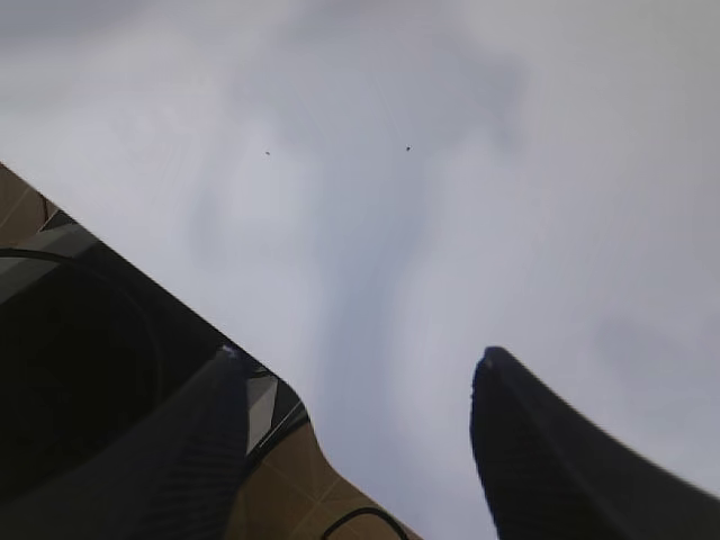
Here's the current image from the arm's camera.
camera-to-point 89,212 distance (cm)	33
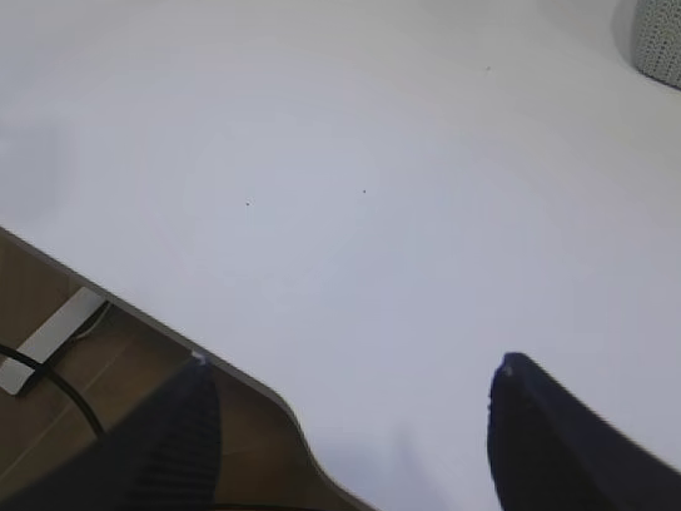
camera-to-point 81,11 distance (cm)	57
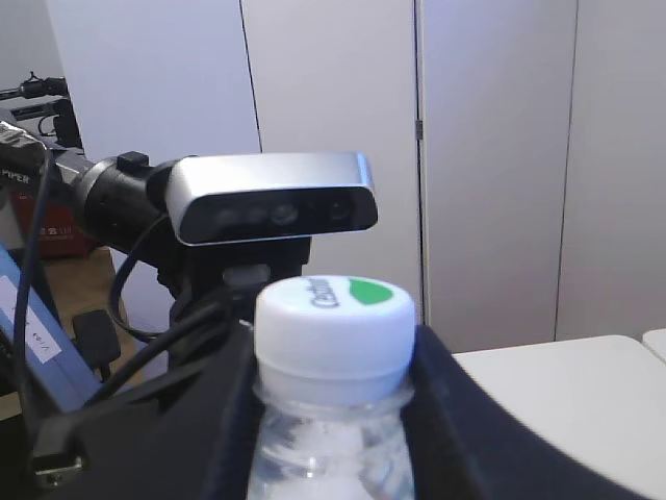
camera-to-point 242,143 distance (cm)	123
